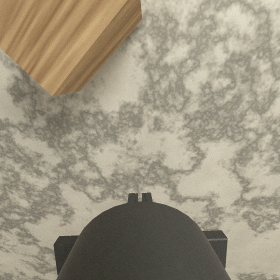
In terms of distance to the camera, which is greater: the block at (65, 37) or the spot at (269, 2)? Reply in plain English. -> Of the block at (65, 37) and the spot at (269, 2), the one sitting further away is the spot at (269, 2).
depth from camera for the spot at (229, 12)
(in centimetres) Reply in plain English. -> Relative to the camera, the spot at (229, 12) sits at a depth of 11.0 cm.
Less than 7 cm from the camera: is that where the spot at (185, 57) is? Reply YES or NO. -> NO
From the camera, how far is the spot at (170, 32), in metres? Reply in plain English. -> The spot at (170, 32) lies at roughly 0.118 m from the camera.
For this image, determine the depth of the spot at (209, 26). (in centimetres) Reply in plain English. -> The spot at (209, 26) lies at roughly 11.5 cm from the camera.
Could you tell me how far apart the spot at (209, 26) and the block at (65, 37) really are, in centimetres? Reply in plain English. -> A straight line from the spot at (209, 26) to the block at (65, 37) would be 11.4 cm long.
